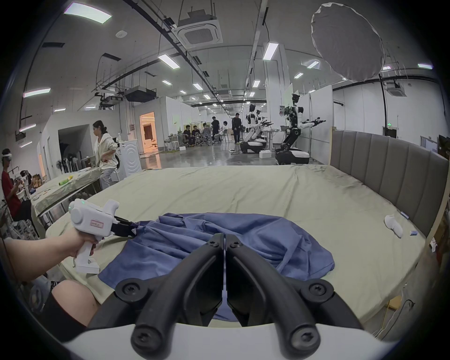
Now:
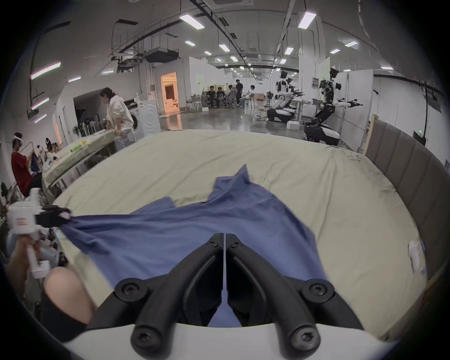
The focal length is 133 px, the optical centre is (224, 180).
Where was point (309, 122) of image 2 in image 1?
[279, 148]
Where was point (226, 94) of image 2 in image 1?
[200, 132]
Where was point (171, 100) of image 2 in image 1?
[150, 140]
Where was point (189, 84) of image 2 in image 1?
[166, 124]
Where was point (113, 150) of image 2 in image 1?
[99, 189]
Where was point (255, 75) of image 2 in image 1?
[227, 111]
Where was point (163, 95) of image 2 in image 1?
[142, 136]
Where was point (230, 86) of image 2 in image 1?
[204, 123]
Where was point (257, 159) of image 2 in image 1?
[228, 186]
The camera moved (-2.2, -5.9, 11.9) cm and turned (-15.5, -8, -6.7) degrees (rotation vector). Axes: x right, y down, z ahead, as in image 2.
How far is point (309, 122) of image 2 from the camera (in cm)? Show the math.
Same point in image 1: (279, 148)
Lens distortion: too large to triangulate
Estimated depth ≈ 208.8 cm
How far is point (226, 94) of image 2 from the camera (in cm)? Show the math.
Same point in image 1: (200, 132)
Lens distortion: too large to triangulate
Estimated depth ≈ 607.2 cm
